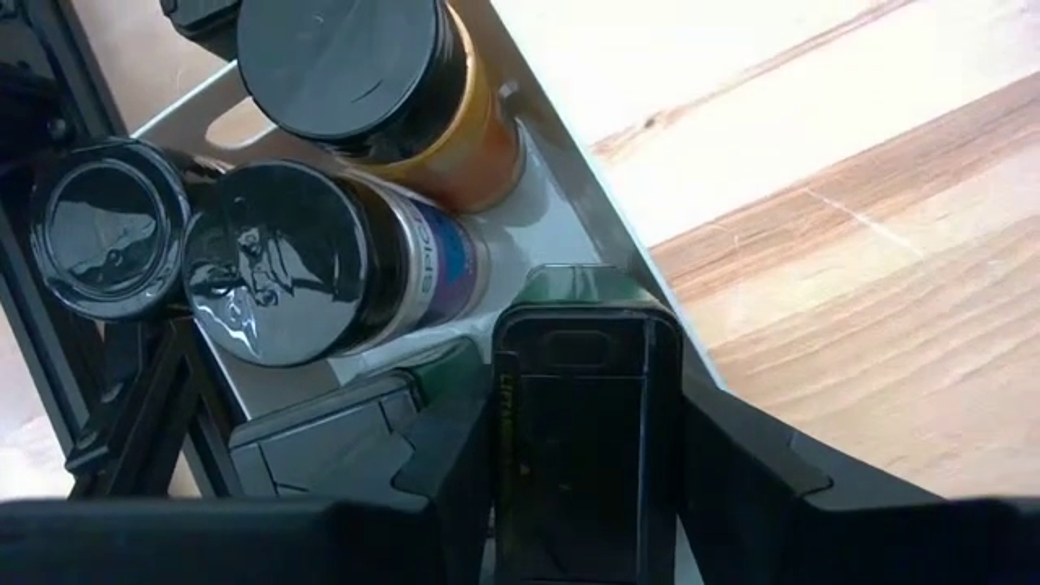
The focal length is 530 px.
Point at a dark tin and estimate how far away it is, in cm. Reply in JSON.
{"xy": [587, 332], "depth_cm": 8.2}
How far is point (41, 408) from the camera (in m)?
0.252
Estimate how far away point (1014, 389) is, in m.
0.193
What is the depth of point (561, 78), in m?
0.213
